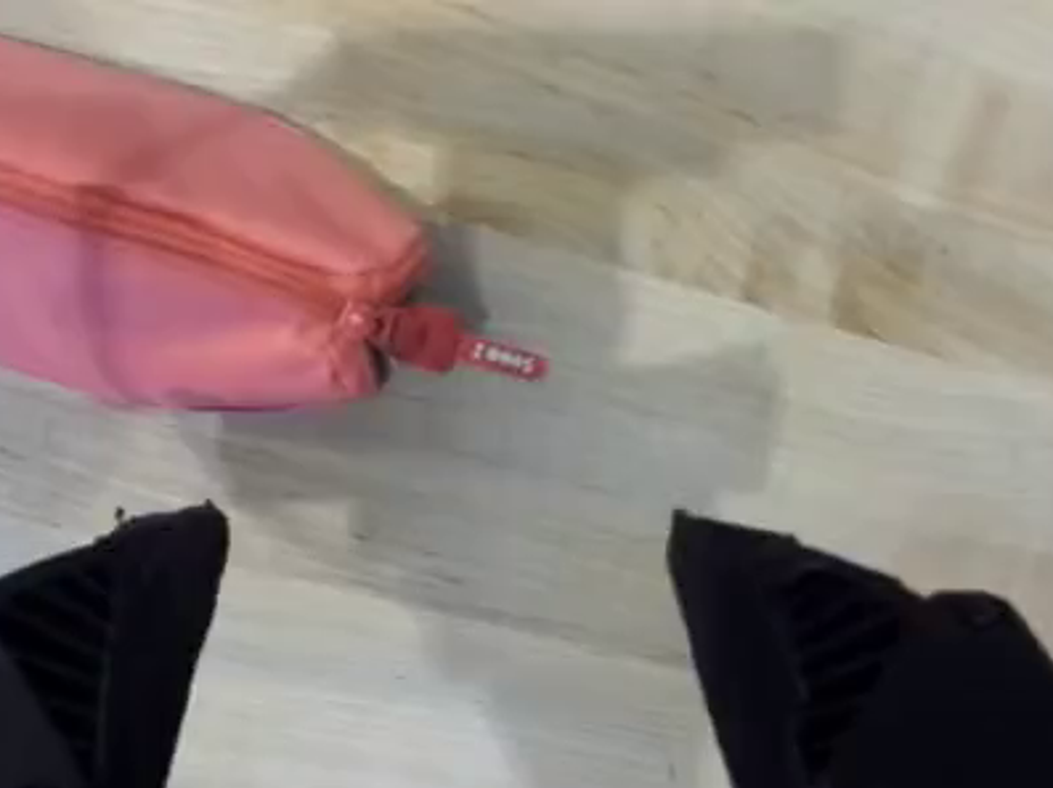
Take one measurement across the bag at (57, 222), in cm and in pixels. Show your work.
Real size ≈ 8.9 cm
Opposite edges: (13, 367), (106, 68)
Apparent size = √((106 − 13)² + (367 − 68)²) = 313 px
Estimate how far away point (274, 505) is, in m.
0.34
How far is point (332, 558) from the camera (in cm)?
34.8
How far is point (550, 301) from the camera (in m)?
0.33
